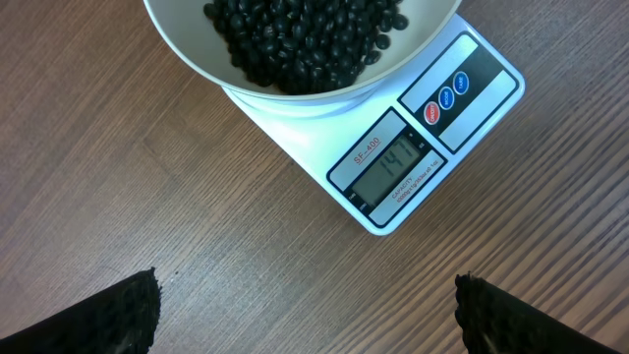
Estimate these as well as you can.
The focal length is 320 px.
Taken left-right from the claw, the white kitchen scale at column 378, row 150 is located 44 mm right.
Right now, the display is 145 mm from the gripper tips.
The forward distance from the fingertips along the gripper's axis to the white kitchen scale is 138 mm.
